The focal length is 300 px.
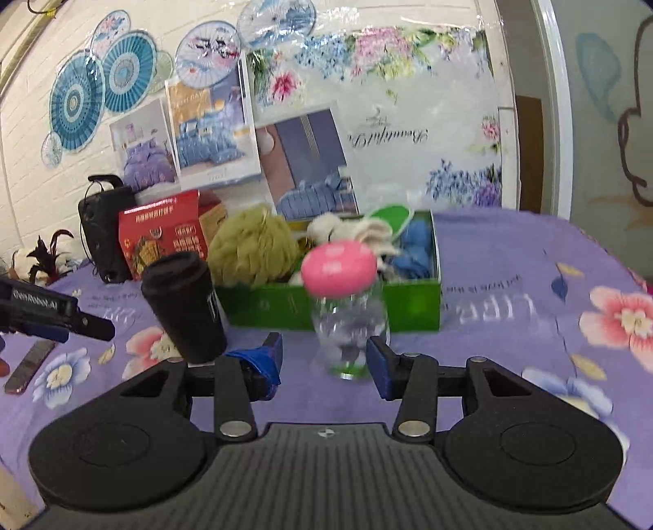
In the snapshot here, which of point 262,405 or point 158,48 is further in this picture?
point 158,48

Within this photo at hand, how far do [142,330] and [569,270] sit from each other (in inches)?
25.86

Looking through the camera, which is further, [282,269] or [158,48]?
[158,48]

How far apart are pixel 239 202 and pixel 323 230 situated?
32.6 centimetres

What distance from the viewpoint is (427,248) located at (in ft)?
1.358

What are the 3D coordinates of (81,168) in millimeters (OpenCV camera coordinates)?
(-721, -285, 641)

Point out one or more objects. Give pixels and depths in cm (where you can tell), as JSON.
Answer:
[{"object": "cup", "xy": [183, 305], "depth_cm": 29.4}, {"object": "olive mesh bath pouf", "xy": [253, 248]}, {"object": "pink cap", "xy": [339, 269], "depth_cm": 23.6}, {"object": "green box", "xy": [412, 303], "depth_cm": 30.4}]

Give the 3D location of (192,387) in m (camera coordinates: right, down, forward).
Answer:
(-0.041, 0.037, 0.082)

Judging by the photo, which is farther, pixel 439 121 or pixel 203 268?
pixel 439 121

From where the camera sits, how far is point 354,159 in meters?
0.536

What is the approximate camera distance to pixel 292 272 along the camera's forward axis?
382mm

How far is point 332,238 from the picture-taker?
1.165ft

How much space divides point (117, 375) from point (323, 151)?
49.9cm

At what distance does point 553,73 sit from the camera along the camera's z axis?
15.25 inches

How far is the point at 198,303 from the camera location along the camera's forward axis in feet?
1.006

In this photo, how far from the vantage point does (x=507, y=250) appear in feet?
1.395

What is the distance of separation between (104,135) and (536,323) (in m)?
0.977

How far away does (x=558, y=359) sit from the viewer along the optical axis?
23.2 cm
